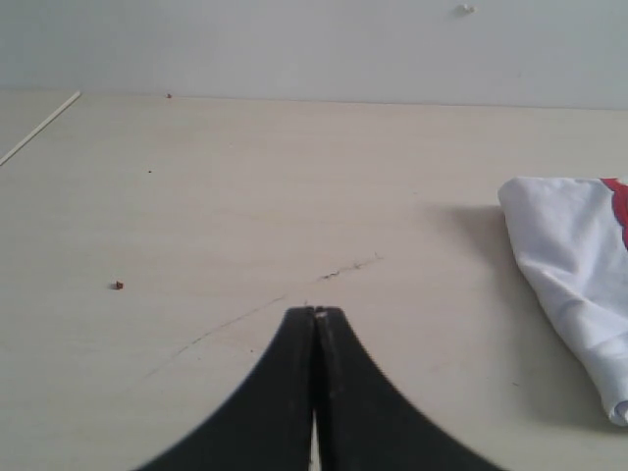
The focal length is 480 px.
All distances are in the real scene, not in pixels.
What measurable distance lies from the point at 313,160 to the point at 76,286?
0.890 ft

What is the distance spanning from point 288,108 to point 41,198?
0.319 metres

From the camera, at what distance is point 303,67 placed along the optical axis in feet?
2.117

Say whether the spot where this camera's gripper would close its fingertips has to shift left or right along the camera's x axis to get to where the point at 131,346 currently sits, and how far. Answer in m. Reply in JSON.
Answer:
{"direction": "left", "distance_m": 0.123}

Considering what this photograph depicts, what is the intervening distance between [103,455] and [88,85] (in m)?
0.547

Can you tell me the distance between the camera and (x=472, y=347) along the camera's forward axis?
12.92 inches

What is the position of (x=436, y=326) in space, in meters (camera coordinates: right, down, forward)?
(0.088, 0.080, 0.343)

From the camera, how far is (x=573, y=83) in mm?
649

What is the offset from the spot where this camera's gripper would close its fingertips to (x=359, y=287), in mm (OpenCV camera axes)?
(35, 25, 253)

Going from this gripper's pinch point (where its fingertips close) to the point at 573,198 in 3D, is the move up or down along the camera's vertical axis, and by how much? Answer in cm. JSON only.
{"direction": "up", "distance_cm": 4.5}

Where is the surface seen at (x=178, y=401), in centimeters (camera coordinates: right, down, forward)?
(-8.1, 11.3, 29.4)

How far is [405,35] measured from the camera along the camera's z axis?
0.618 metres

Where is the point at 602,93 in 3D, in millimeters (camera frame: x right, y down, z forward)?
(391, -161, 656)

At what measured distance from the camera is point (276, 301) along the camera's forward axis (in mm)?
361

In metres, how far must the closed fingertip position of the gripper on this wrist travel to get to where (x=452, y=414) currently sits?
0.207

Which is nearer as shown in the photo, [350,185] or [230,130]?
[350,185]

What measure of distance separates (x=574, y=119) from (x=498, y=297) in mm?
385

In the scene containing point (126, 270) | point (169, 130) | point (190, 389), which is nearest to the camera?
point (190, 389)

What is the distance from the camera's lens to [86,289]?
0.369 meters

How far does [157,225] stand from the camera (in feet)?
1.427

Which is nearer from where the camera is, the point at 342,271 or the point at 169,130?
the point at 342,271

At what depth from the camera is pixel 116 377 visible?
0.307m

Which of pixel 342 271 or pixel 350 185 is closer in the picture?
pixel 342 271

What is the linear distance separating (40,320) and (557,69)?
647 millimetres

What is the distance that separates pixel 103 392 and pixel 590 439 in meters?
0.287

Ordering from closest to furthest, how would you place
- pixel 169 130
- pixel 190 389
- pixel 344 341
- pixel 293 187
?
pixel 344 341 < pixel 190 389 < pixel 293 187 < pixel 169 130

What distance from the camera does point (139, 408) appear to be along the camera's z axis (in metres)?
0.290
